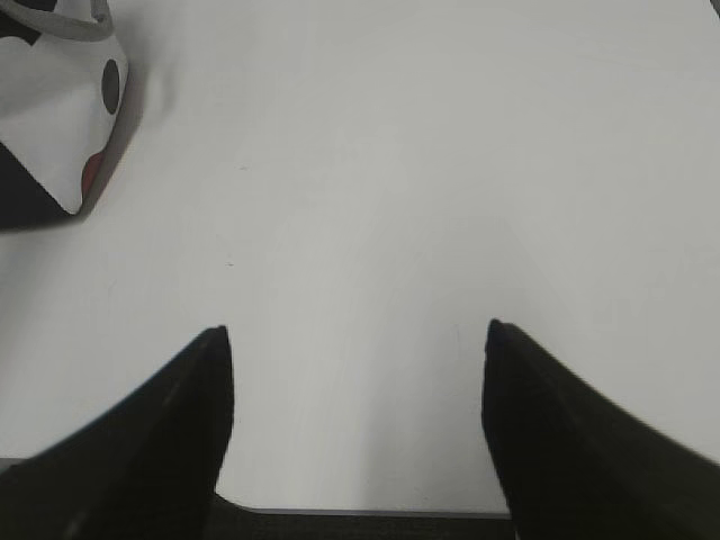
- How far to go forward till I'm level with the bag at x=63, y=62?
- 0.349 metres
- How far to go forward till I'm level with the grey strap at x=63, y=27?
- 0.337 metres
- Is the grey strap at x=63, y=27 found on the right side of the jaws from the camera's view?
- No
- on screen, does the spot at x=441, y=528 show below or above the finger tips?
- Below
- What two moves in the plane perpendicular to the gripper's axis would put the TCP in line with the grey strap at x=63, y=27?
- Left by 0.205 metres, then up by 0.053 metres
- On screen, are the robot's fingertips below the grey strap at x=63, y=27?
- Yes
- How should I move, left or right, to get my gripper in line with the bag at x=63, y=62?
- Left
